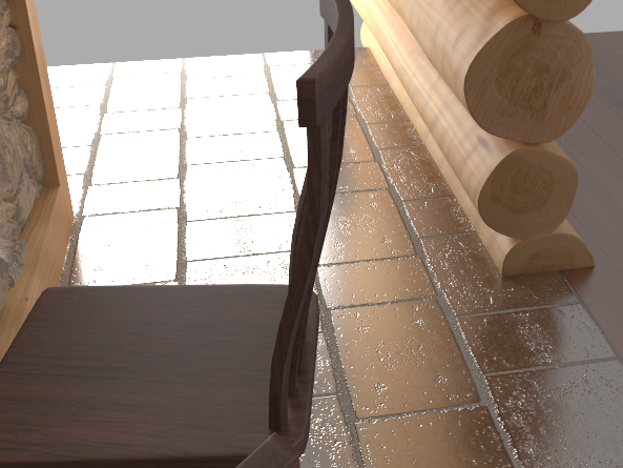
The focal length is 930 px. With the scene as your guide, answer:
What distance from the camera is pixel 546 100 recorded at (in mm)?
2783

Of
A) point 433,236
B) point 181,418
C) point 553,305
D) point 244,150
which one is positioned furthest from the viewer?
point 244,150

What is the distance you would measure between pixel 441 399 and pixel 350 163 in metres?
1.59

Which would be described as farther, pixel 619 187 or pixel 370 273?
pixel 619 187

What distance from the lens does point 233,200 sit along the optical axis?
366cm

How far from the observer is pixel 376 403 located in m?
2.52

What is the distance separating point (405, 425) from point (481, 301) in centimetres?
65

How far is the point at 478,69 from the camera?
8.89ft

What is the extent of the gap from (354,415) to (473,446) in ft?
1.08

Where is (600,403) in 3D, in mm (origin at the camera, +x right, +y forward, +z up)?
(778, 2463, -457)

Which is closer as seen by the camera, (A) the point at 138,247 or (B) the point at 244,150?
(A) the point at 138,247

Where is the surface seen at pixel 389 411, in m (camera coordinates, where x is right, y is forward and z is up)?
(0.21, 2.49, -0.47)

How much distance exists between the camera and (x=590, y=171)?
374 centimetres

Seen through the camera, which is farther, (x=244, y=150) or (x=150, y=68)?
(x=150, y=68)

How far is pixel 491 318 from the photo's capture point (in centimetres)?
285

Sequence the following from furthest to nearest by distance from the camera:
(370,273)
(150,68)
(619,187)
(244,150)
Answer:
(150,68) → (244,150) → (619,187) → (370,273)

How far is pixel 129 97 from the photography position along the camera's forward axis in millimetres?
4738

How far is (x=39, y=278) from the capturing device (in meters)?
2.87

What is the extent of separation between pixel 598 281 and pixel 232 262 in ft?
4.05

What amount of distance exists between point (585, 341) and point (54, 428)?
191 cm

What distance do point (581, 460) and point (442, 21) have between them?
1489 mm

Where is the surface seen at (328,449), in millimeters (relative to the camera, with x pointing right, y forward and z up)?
(44, 2376, -544)

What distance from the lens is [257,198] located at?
3666 millimetres
